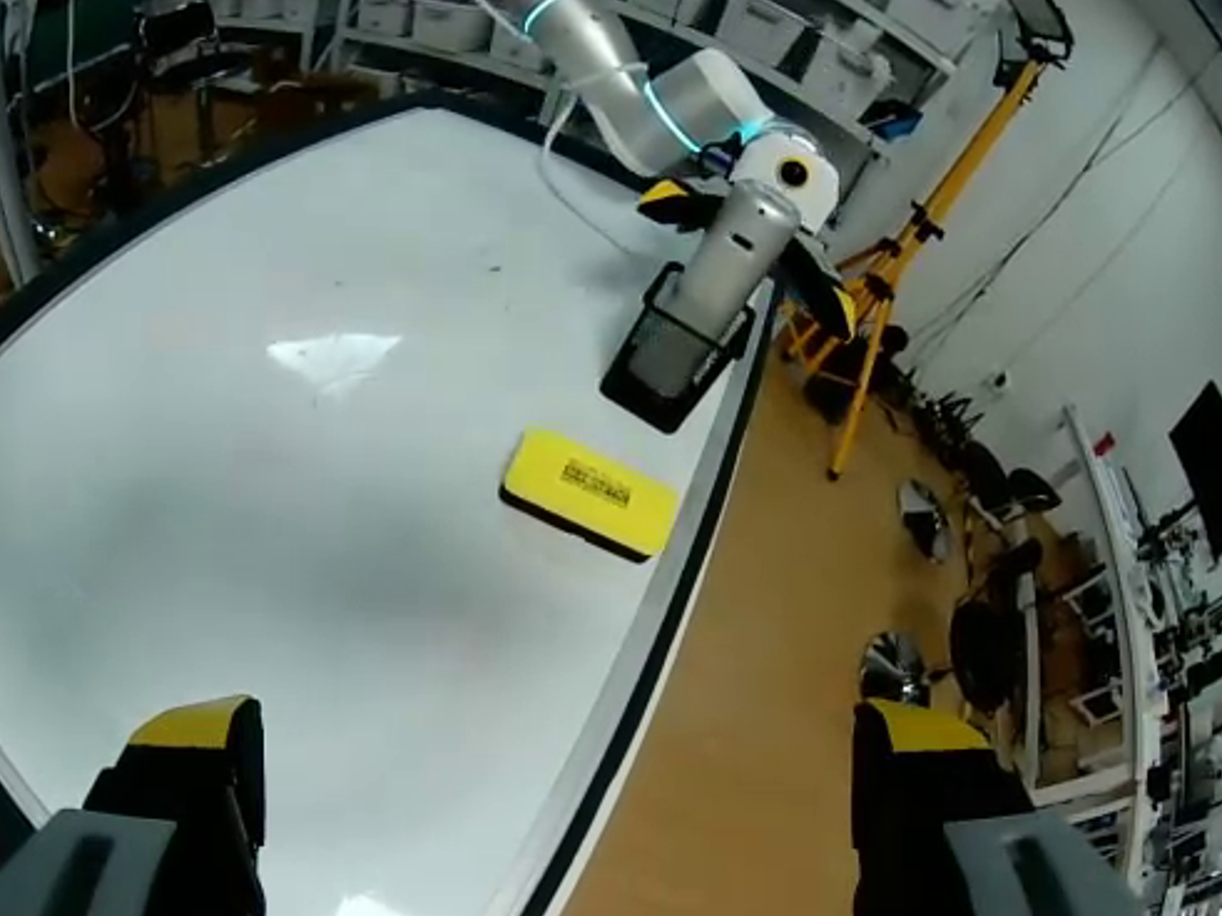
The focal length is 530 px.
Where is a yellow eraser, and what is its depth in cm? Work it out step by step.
Pixel: (558, 481)
Opposite edges: (513, 459), (668, 532)
Span in the image = √((668 − 513)² + (532 − 459)²) = 171 px
True span ≈ 10.9 cm
Distance from the camera = focal length × true span ÷ span in the image = 530 × 10.9 ÷ 171 = 33.8 cm
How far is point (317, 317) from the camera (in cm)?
37.0
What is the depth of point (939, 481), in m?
1.974
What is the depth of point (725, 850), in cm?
94.7
